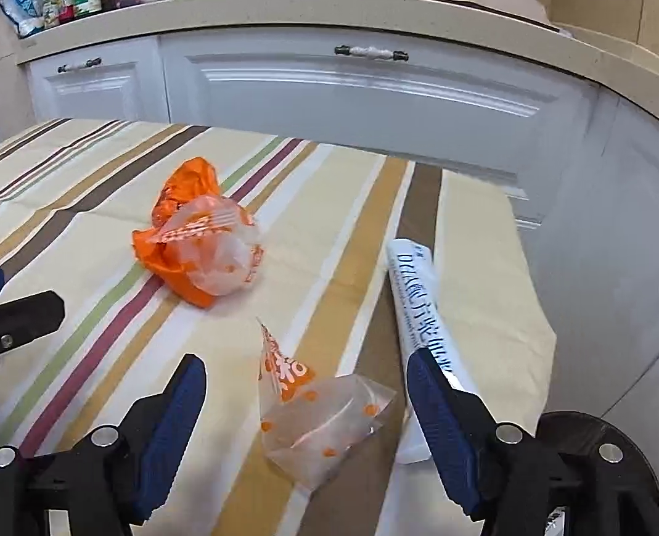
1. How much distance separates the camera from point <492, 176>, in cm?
65.2 cm
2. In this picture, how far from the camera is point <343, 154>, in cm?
38.9 cm
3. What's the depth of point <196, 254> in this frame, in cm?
18.3 cm
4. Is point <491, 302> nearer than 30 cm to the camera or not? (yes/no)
yes
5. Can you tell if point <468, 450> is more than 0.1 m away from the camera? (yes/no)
no
